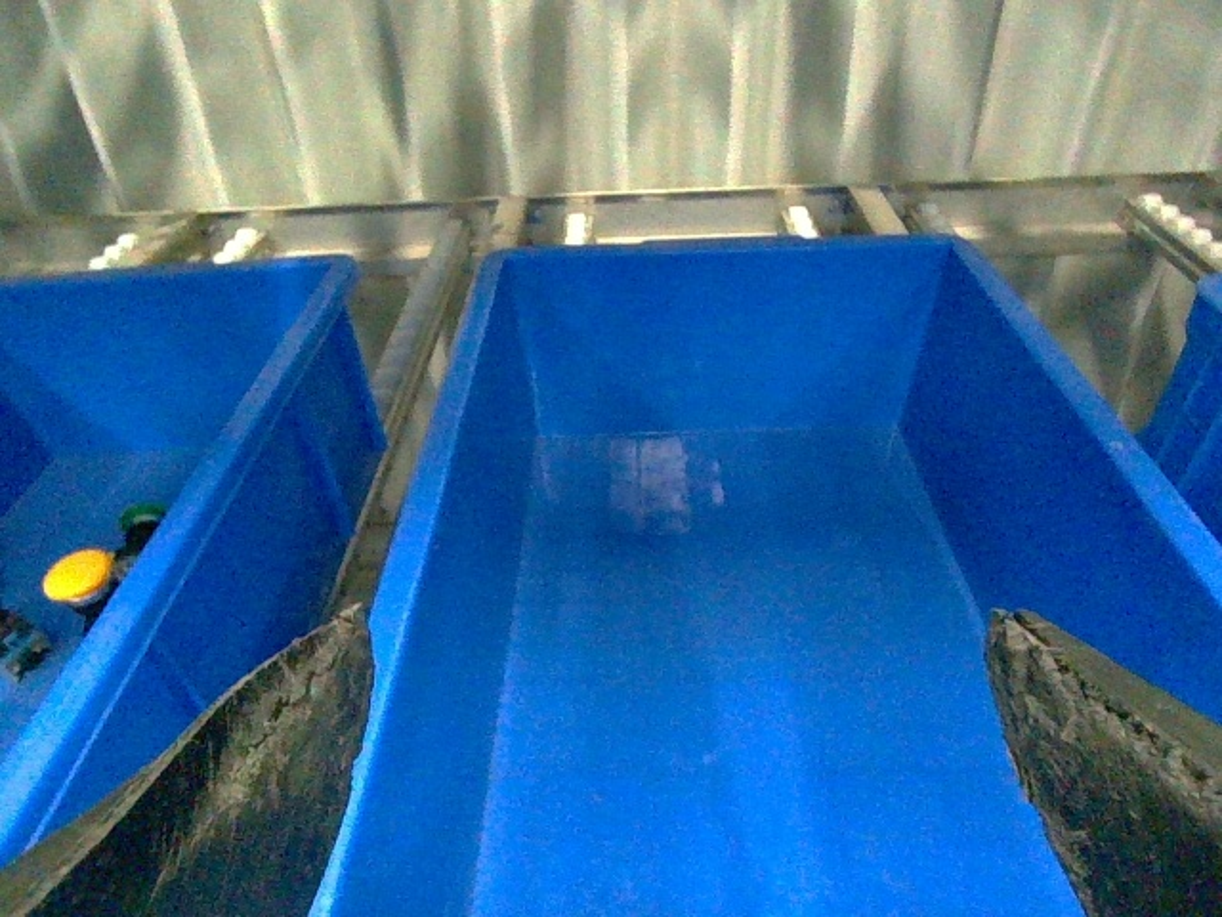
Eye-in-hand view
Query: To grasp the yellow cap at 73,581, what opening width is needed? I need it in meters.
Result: approximately 0.040 meters
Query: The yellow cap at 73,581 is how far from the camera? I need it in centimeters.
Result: approximately 48.2 centimeters
